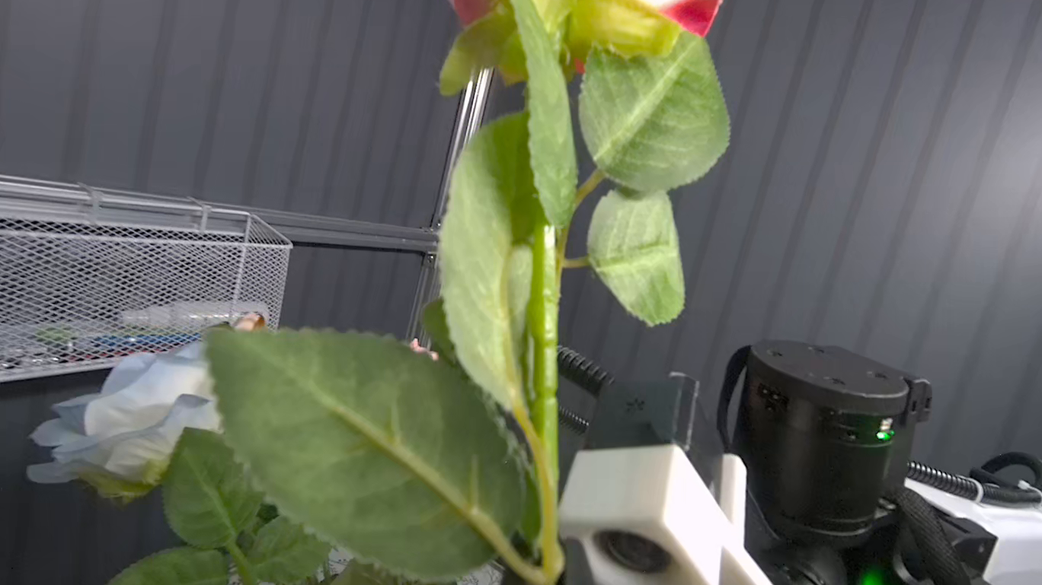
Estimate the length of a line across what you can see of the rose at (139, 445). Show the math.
Real size ≈ 4.4 cm
Opposite edges: (101, 390), (161, 476)
Apparent size = √((161 − 101)² + (476 − 390)²) = 105 px
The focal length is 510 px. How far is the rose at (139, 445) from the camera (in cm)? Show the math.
Distance from the camera = focal length × real size / apparent size = 510 × 4.4 / 105 = 21.4 cm
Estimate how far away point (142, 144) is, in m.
0.50
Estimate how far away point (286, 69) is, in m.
0.60
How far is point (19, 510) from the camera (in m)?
0.50
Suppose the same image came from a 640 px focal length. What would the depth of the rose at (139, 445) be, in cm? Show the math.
Distance from the camera = focal length × real size / apparent size = 640 × 4.4 / 105 = 26.8 cm
